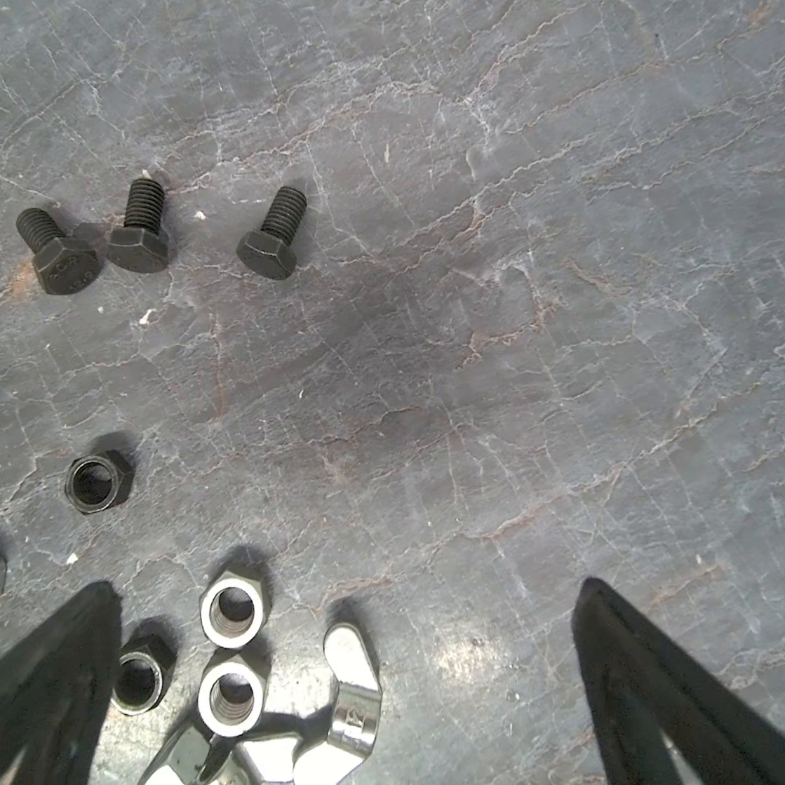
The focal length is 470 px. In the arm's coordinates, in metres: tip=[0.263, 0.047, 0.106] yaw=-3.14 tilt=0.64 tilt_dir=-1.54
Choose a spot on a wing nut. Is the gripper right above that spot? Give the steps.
Wing nut: pixel (353, 697)
Spot straight below the gripper: (345, 523)
Error right in the picture ≈ 0.003 m
Error up in the picture ≈ -0.055 m
Picture right, in the arm's axes = (cos(yaw), sin(yaw)) = (cos(-3.14), sin(-3.14)) = (-1.000, -0.002)
Picture up, in the arm's axes = (-sin(yaw), cos(yaw)) = (0.002, -1.000)
Move = error right × picture right + error up × picture up = 0.003 × (-1.000, -0.002) + (-0.055) × (0.002, -1.000) = (-0.003, 0.055) m
Target = tip + move = (0.263, 0.047) + (-0.003, 0.055) = (0.260, 0.102) m
Distance to move = √((-0.003)² + 0.055²) = 0.055 m
Lined up (within 0.02 m)? 0.055 ≥ 0.02, so no
